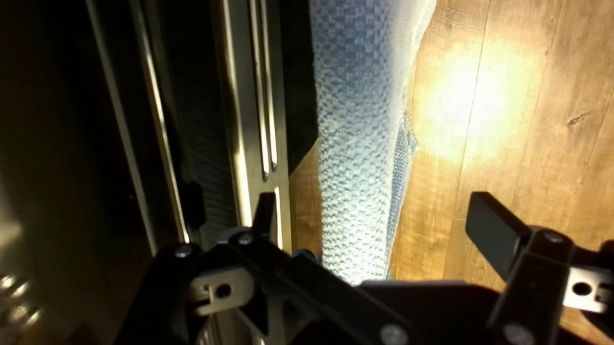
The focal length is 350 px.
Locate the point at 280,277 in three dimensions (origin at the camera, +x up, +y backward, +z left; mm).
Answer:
(-27, -90, 7)

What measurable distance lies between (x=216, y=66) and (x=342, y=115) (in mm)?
63

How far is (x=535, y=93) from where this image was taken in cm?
86.9

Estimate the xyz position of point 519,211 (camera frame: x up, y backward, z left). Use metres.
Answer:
(-0.108, -0.990, -0.592)

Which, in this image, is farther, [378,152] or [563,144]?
[563,144]

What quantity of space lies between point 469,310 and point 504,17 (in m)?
0.937

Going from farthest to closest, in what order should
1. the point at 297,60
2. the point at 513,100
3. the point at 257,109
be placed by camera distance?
the point at 513,100, the point at 297,60, the point at 257,109

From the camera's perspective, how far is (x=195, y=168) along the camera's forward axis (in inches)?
5.64

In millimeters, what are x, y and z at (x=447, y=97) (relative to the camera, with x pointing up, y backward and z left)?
(201, -925, -364)

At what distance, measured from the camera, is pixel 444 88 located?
918mm

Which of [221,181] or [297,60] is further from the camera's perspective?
[297,60]

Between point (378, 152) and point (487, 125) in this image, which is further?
point (487, 125)

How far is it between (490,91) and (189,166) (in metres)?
0.933

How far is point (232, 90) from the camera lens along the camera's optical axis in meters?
0.161

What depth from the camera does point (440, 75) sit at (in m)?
0.910

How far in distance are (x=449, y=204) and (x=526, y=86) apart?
0.373 meters

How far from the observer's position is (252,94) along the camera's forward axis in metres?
0.180

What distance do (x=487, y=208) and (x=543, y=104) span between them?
911 millimetres

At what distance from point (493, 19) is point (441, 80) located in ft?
0.575

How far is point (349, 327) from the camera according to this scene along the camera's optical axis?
72 millimetres

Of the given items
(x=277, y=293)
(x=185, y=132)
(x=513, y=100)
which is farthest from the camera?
(x=513, y=100)

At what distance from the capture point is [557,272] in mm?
91

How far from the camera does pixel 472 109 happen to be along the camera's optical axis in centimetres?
92.1
